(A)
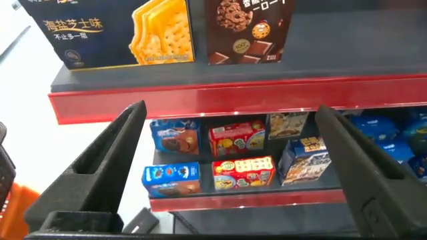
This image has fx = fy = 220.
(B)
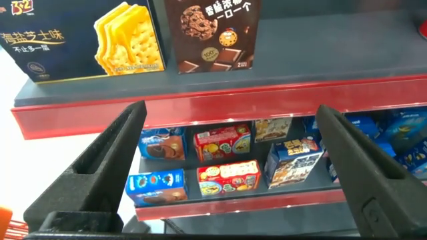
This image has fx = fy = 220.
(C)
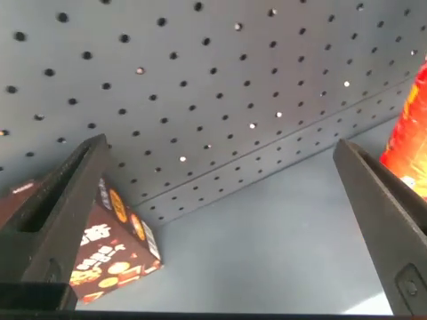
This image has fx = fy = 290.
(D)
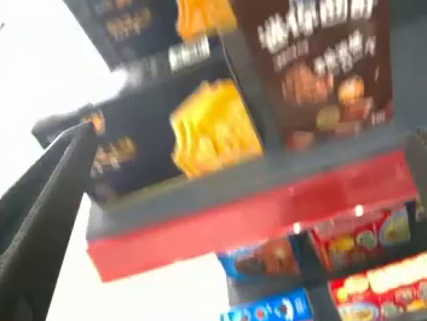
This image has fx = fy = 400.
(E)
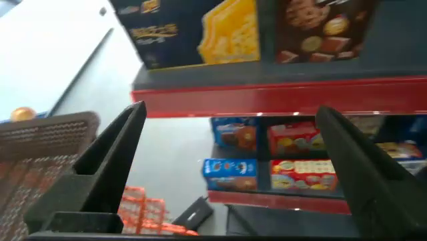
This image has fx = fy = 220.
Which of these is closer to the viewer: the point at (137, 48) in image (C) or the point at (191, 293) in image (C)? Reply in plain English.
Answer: It's the point at (137, 48) in image (C).
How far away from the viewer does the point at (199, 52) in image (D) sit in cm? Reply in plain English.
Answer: About 29.6 cm.
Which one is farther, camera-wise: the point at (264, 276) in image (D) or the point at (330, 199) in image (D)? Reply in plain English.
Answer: The point at (264, 276) in image (D).
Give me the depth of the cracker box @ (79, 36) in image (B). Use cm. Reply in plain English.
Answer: Roughly 23.1 cm from the viewpoint.
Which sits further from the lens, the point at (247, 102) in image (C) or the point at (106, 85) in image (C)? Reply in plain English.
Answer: Farther: the point at (247, 102) in image (C)
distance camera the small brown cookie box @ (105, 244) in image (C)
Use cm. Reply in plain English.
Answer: Somewhere near 23.0 cm.
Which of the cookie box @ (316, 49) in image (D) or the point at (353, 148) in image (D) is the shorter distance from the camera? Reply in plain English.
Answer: Looks like the cookie box @ (316, 49) in image (D).
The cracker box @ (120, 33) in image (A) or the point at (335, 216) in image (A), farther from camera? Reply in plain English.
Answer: The point at (335, 216) in image (A) is the farther one.
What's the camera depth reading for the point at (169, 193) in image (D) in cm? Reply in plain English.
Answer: Depth: 35.7 cm.
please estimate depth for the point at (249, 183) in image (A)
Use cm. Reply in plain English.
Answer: I'd say 57.8 cm.
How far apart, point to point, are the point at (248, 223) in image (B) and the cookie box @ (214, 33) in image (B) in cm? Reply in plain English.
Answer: Approximately 79.7 cm.
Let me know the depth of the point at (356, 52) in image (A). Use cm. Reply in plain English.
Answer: Approximately 28.6 cm.
